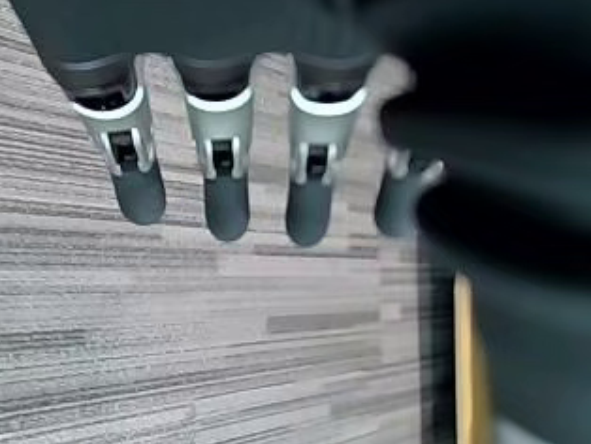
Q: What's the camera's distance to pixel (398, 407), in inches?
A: Looks like 42.1 inches.
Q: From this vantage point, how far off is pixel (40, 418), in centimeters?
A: I'd estimate 62.7 centimeters.
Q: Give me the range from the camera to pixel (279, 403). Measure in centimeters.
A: Close to 86.6 centimeters.
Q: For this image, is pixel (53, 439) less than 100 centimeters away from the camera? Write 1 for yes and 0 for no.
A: 1
